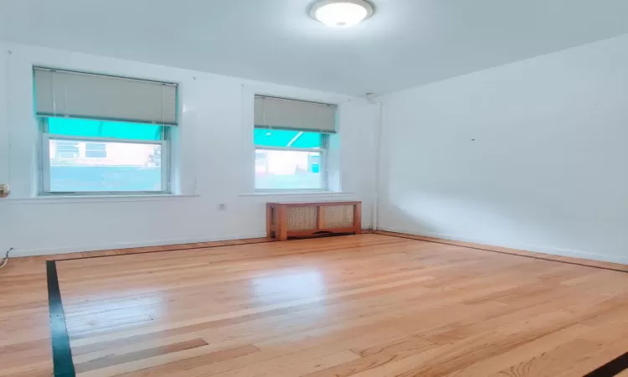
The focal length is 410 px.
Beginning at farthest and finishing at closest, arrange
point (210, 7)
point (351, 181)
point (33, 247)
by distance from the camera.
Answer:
point (351, 181) > point (33, 247) > point (210, 7)

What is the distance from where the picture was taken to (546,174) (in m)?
4.50

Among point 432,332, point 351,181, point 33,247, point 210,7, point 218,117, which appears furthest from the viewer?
point 351,181

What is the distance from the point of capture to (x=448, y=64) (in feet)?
15.9

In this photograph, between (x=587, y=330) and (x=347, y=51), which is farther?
(x=347, y=51)

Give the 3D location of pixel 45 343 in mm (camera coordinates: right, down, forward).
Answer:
(-1279, 740, 1978)

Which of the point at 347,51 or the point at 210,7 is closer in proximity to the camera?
the point at 210,7

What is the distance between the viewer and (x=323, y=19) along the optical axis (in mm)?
3354

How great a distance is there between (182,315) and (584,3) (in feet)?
12.0

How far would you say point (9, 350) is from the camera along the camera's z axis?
6.18 feet

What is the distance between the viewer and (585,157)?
13.7ft

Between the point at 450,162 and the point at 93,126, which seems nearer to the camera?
the point at 93,126

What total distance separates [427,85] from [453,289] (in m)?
3.58

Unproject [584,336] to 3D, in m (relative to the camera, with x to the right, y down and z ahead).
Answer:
(1.38, 0.75, 2.11)

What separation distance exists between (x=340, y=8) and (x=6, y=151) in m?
3.50

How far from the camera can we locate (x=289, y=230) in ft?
18.1

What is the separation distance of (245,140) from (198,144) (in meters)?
0.65

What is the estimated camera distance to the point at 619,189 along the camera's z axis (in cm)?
397

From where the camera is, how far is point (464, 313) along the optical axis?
2.47 metres

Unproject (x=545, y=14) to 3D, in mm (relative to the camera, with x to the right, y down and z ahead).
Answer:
(1891, -1419, 3389)

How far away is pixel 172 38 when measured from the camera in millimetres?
3971

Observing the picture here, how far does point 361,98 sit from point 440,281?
3.89 metres

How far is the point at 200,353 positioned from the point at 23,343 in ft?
2.85
